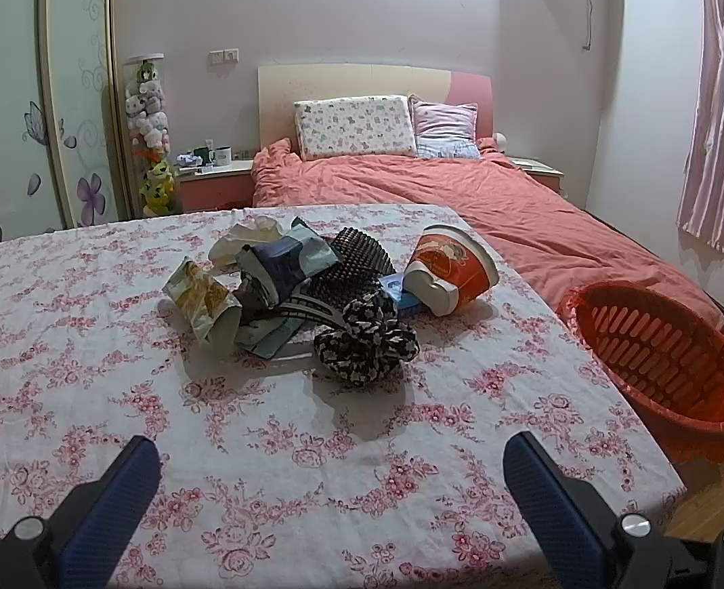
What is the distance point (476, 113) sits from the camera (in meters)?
2.390

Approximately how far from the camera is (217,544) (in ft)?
0.584

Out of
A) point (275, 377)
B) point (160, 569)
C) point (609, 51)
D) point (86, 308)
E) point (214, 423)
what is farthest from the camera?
point (609, 51)

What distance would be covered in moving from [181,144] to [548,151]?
2.516m

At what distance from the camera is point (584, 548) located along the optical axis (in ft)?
0.214

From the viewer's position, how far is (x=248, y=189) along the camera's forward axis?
6.808 feet

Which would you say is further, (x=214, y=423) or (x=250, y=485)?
(x=214, y=423)

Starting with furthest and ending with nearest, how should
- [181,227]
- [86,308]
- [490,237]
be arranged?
[490,237]
[181,227]
[86,308]

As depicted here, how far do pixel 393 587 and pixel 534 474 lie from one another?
12.7 cm

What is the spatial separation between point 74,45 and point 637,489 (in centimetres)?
230.9

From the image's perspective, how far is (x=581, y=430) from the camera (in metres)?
0.259

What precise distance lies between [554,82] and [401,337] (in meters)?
3.045

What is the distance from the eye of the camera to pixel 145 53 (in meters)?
1.888

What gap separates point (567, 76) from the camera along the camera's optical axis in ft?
8.150

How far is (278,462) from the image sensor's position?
0.756ft

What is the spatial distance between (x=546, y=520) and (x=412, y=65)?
266.0 cm

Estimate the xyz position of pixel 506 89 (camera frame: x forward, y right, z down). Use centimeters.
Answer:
(246.9, 99.1, -139.8)

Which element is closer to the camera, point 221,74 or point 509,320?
point 509,320

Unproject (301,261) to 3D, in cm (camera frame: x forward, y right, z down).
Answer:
(35.9, -5.2, -2.9)

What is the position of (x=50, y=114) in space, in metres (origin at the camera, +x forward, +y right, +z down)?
(1.234, -1.253, -0.779)

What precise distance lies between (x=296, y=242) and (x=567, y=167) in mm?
3136

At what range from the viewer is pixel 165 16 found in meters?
1.810
